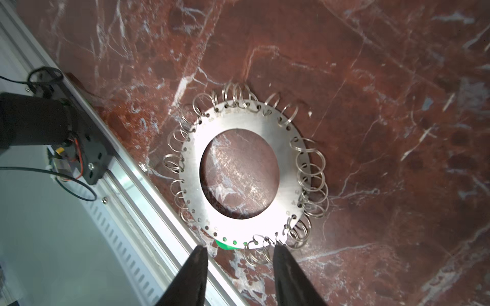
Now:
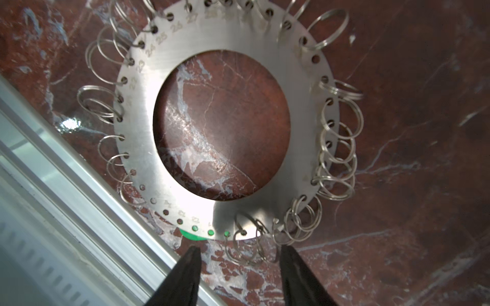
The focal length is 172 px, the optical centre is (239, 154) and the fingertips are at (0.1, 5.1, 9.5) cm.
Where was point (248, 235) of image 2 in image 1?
[259, 244]
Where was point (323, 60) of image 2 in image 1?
[293, 128]
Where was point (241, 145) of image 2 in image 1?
[250, 182]
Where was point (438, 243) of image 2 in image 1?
[416, 257]
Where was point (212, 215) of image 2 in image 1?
[235, 229]
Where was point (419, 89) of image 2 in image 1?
[363, 139]
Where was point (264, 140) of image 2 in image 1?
[264, 178]
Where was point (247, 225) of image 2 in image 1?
[257, 236]
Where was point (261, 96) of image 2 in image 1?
[260, 151]
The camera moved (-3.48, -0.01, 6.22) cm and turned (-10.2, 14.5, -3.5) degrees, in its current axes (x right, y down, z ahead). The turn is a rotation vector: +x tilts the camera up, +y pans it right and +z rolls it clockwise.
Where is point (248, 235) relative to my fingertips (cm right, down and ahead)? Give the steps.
In image 1: (259, 244)
Lens distortion: small
Without the rotation = (259, 244) rotated by (10.2, -14.5, 3.5) degrees = (211, 208)
Shift in x = 211 - 248 = -37 px
Pixels from centre = 211 - 239 = -28 px
Depth = (focal length * move right - pixels from centre * move ahead) / shift = (172 * (-3.48) - (-28) * 6.22) / (-37) = (-598.56 - (-174.16)) / (-37) = -424.4 / (-37) = 11.5 cm
Right of the camera ~ 0.6 cm
Down from the camera ~ 5.0 cm
From the fingertips = (right, down, depth) - fingertips = (0.6, 5.0, 11.5) - (0.1, 5.1, 9.5) = (0.5, -0.1, 2.0) cm
Between the fingers? no
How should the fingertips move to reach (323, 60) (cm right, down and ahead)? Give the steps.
In image 1: (293, 128)
Lens distortion: small
Without the rotation = (293, 128) rotated by (10.2, -14.5, 3.5) degrees = (251, 99)
Shift in x = 251 - 323 = -72 px
Pixels from centre = 251 - 239 = 12 px
Depth = (focal length * move right - pixels from centre * move ahead) / shift = (172 * (-3.48) - 12 * 6.22) / (-72) = (-598.56 - 74.64) / (-72) = -673.2 / (-72) = 9.4 cm
Right of the camera ~ 4.6 cm
Down from the camera ~ -4.8 cm
From the fingertips = (right, down, depth) - fingertips = (4.6, -4.8, 9.4) - (0.1, 5.1, 9.5) = (4.5, -9.9, -0.1) cm
Between the fingers? no
